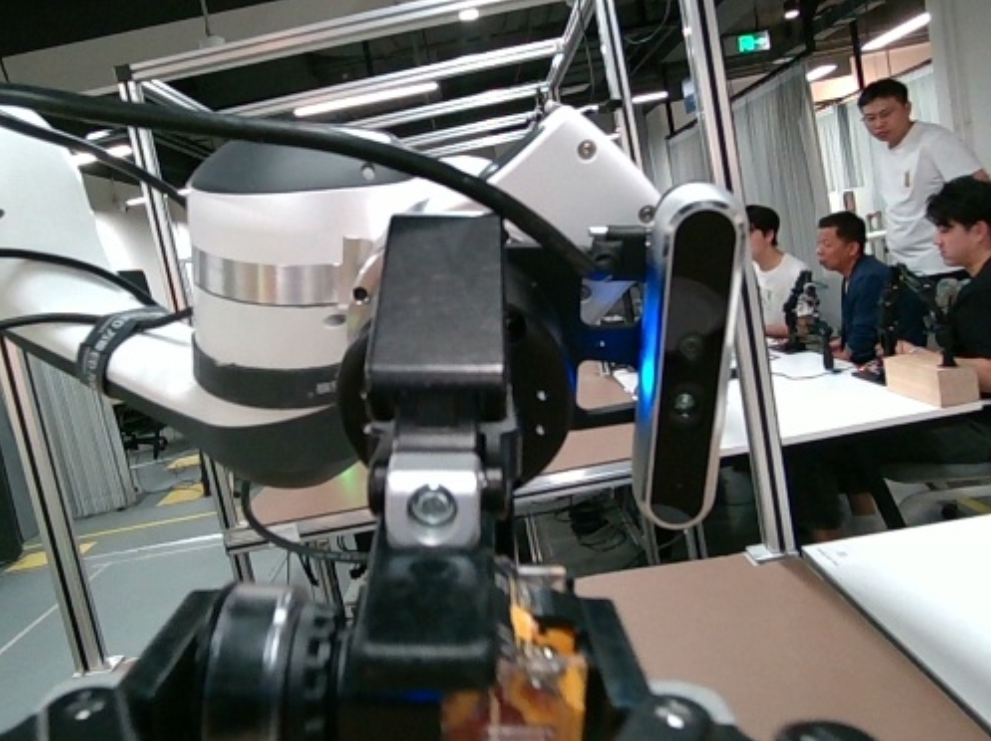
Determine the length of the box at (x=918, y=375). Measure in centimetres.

24.3 centimetres

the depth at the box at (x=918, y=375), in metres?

2.009 metres

